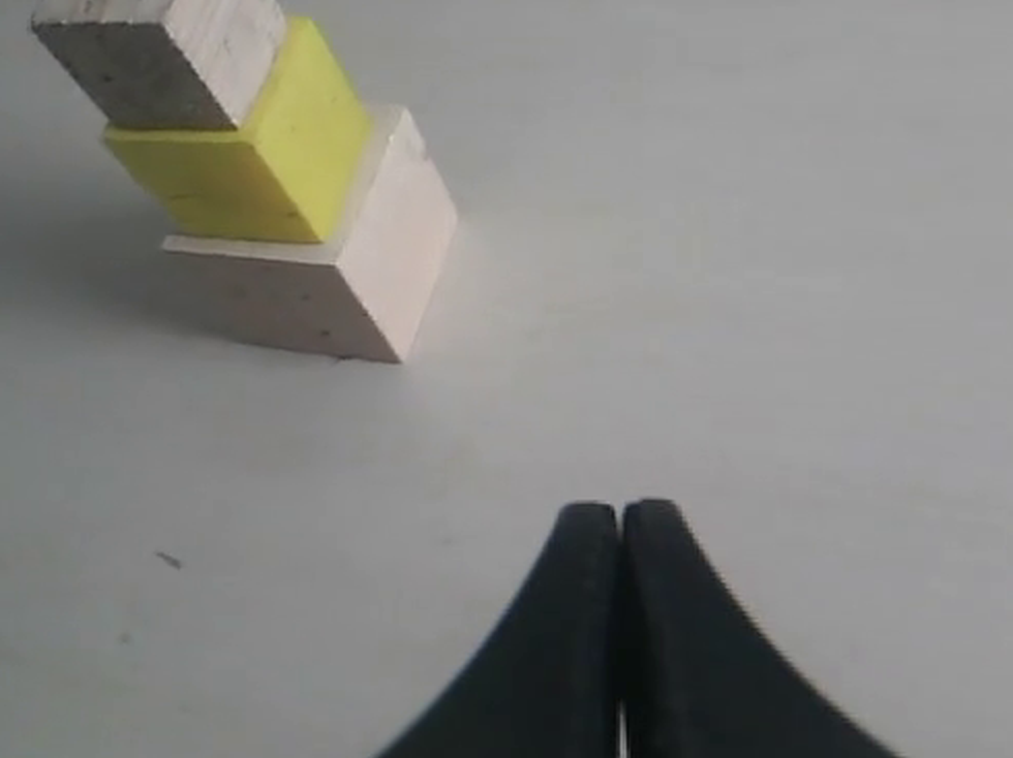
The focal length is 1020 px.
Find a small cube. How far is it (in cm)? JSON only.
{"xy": [346, 298], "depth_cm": 41.0}
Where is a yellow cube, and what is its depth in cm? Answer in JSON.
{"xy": [267, 180], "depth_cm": 36.0}
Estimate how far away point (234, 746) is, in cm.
37.5
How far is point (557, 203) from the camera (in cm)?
48.7
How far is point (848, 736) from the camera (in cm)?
7.1
